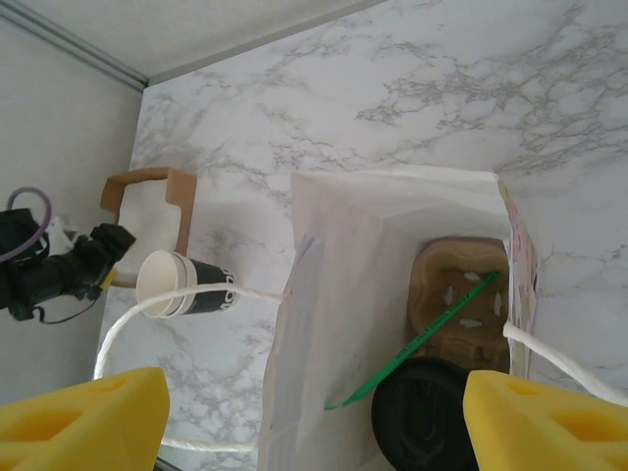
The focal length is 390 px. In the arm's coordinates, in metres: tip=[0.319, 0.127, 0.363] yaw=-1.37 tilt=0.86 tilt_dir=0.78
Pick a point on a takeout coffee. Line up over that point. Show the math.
Takeout coffee: at (424, 422)
Where the gripper would land: (500, 353)
Gap right in the image ≈ -0.041 m
Gap up in the image ≈ -0.046 m
Image right, in the arm's axes = (cos(yaw), sin(yaw)) = (cos(-1.37), sin(-1.37)) = (0.199, -0.980)
Image up, in the arm's axes = (-sin(yaw), cos(yaw)) = (0.980, 0.199)
Move = gap right * image right + gap up * image up = -0.041 * (0.199, -0.980) + (-0.046) * (0.980, 0.199) = (-0.053, 0.031) m
Goal = tip + move = (0.319, 0.127) + (-0.053, 0.031) = (0.266, 0.158) m
Distance to move = sqrt((-0.053)^2 + 0.031^2) = 0.061 m
Lined up already (within 0.02 m)? 0.061 >= 0.02, so no
